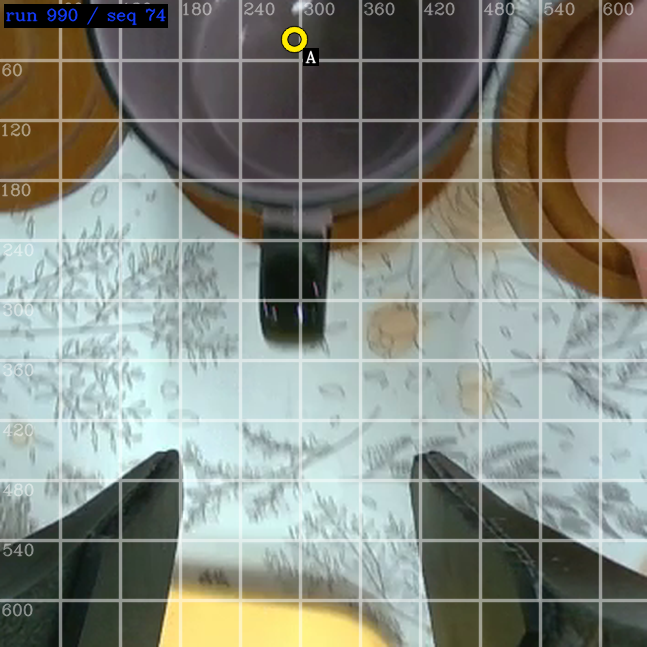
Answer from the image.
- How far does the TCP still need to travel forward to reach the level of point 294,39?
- Approx. 0.144m.
